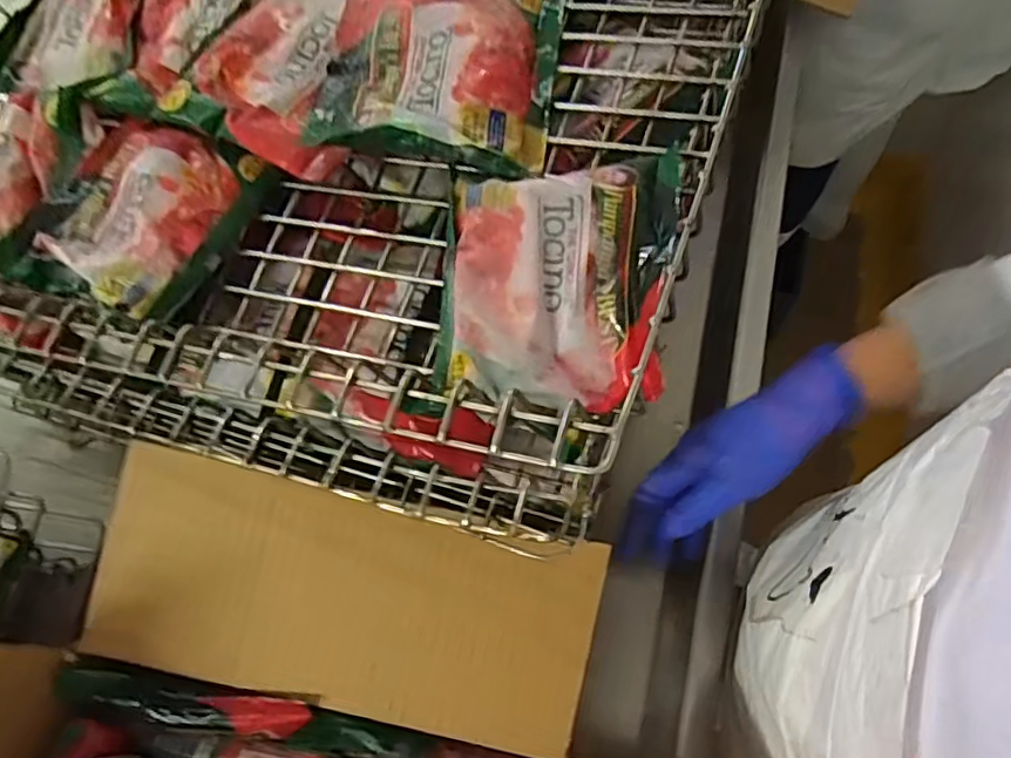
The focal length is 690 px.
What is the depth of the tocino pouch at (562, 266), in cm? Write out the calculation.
Opposite edges: (600, 166), (600, 414)
Physical span: about 12.3 cm
Span in the image = 414 - 166 = 248 px
Depth = focal length * physical span / span in the image = 690 * 12.3 / 248 = 34.2 cm
